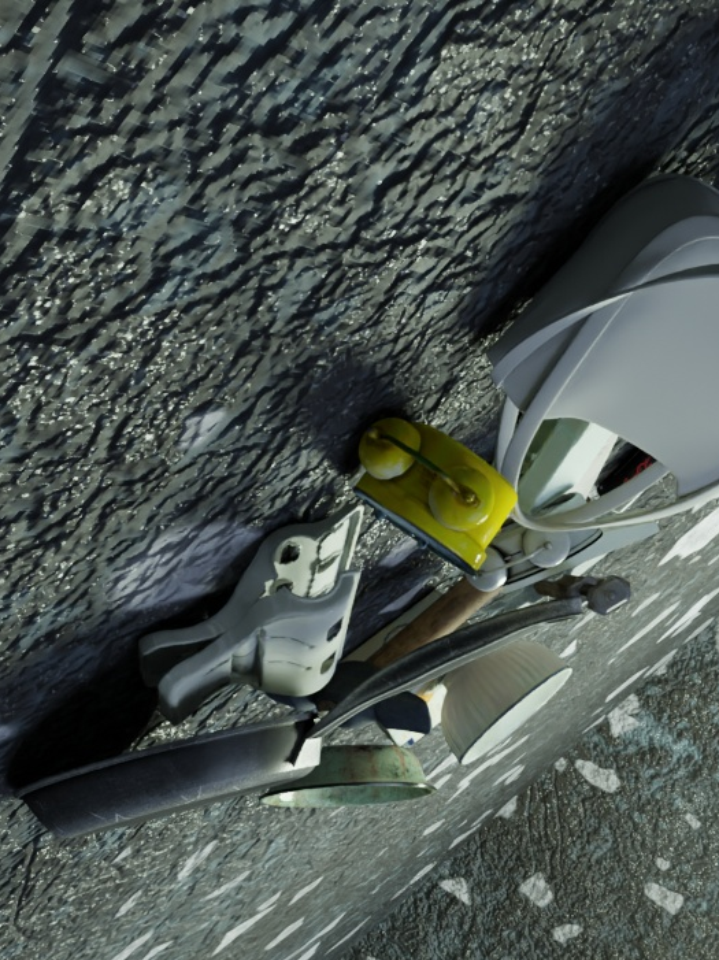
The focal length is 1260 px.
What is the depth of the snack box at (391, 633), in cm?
109.0
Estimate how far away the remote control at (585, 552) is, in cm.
104.6
